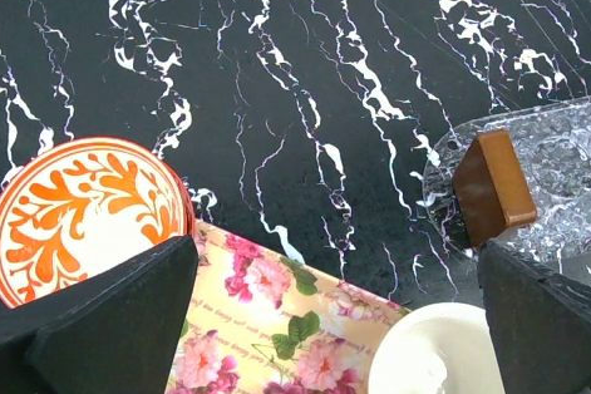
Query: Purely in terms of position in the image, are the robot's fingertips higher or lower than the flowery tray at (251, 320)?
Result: higher
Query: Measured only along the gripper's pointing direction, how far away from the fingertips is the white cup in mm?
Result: 9
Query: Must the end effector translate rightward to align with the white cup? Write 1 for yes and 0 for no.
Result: 1
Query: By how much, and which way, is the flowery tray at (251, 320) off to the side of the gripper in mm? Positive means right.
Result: -59
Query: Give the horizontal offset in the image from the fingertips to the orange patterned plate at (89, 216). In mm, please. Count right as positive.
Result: -167
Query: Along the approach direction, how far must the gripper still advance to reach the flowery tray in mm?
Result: 64
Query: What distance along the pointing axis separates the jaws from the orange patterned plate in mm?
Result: 113
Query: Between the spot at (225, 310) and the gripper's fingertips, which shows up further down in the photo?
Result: the spot at (225, 310)
